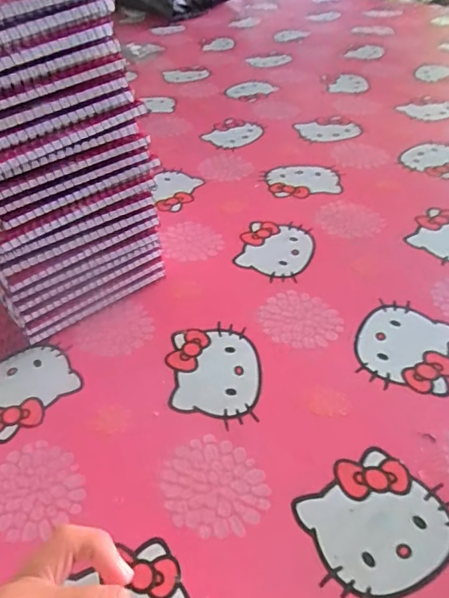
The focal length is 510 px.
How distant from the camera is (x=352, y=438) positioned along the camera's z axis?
343 millimetres

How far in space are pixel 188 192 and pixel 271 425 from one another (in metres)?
0.316

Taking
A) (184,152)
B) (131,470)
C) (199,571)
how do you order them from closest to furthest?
1. (199,571)
2. (131,470)
3. (184,152)

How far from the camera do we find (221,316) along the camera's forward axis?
0.427 meters

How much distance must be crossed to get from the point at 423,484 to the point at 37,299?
11.56 inches

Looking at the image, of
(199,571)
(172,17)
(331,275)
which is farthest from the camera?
(172,17)

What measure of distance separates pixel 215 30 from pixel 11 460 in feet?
3.177

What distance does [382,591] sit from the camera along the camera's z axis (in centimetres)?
27.8

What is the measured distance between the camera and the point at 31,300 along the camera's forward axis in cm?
38.6

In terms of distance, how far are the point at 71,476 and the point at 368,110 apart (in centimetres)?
62.0

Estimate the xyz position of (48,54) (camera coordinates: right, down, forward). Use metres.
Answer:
(-0.108, -0.150, 0.306)

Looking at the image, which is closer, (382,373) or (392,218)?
(382,373)

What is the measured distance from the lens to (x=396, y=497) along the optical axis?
31.6 cm

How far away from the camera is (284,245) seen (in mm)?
498

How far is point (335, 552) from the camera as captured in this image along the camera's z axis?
292mm

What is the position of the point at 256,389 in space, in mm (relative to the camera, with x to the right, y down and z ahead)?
(23, 65, 376)

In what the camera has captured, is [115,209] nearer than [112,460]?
No

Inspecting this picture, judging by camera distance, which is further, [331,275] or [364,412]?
[331,275]

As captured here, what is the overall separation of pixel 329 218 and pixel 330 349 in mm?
180

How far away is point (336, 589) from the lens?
0.914 ft

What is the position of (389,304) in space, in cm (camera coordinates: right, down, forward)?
(13.5, 0.5, 43.6)

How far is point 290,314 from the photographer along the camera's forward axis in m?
0.431

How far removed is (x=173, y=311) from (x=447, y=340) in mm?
215
